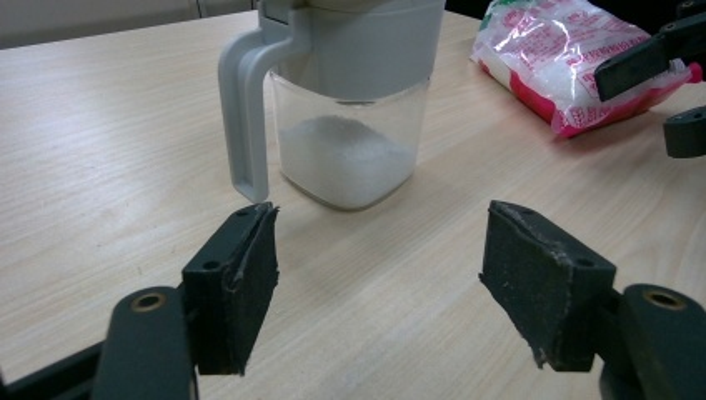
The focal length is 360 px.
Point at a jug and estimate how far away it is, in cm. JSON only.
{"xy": [343, 52], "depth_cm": 14.3}
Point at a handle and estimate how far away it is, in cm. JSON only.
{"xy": [280, 40], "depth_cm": 13.8}
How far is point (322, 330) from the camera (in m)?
0.141
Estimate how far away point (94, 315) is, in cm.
14.1
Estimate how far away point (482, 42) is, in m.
0.361
